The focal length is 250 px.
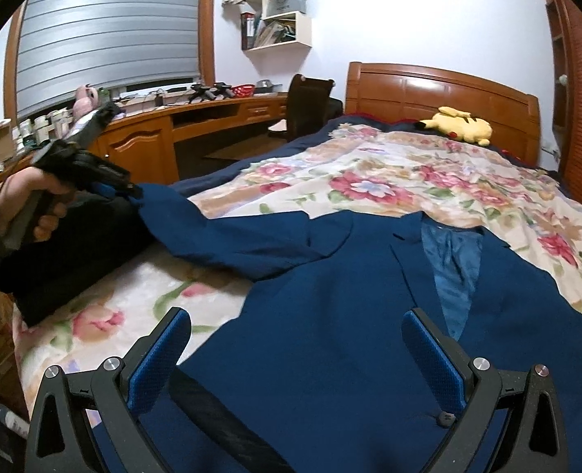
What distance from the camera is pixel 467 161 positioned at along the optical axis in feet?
2.347

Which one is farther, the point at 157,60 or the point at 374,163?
the point at 157,60

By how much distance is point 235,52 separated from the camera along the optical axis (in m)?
1.657

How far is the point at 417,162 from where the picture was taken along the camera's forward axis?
2.141 feet

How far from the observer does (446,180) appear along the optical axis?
535mm

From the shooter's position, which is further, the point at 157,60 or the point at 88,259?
the point at 157,60

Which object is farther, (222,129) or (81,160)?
(222,129)

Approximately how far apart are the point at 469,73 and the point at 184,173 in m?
1.914

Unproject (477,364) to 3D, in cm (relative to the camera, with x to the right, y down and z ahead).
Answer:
(6.2, 4.3, 6.0)

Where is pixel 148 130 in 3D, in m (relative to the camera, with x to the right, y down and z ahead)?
(-0.649, -0.483, 0.964)

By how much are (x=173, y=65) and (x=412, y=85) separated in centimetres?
160.9

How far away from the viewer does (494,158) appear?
78.9 cm

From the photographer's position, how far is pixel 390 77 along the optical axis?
4.474ft

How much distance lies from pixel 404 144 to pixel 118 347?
100.9 cm

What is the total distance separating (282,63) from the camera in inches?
68.88

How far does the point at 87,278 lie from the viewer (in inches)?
12.40

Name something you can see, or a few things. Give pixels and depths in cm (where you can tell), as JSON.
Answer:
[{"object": "dark garment", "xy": [73, 254], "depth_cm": 28.8}, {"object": "floral blanket", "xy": [380, 172], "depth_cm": 55.0}, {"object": "dark chair", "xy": [310, 99], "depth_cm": 123.2}, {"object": "blue suit jacket", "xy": [339, 307]}, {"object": "yellow plush toy", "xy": [460, 125]}, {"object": "wooden headboard", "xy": [441, 86], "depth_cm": 120.9}]

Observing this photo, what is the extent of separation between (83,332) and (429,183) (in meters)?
0.699
